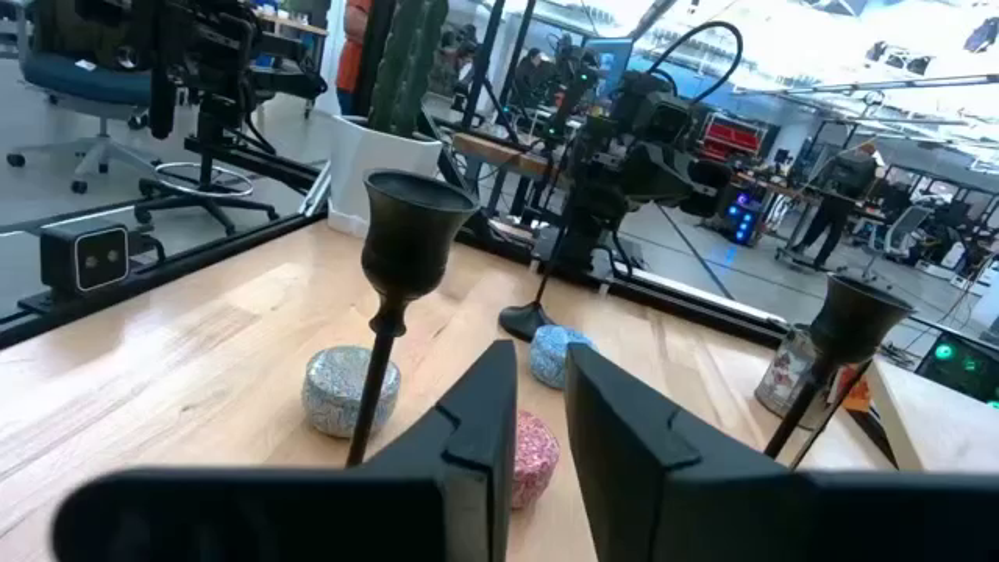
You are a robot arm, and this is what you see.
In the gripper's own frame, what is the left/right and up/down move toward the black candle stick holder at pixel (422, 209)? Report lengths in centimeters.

Shift 3.0 cm to the left and 2.6 cm up.

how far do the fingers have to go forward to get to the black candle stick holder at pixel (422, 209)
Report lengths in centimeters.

About 3.2 cm, forward only.

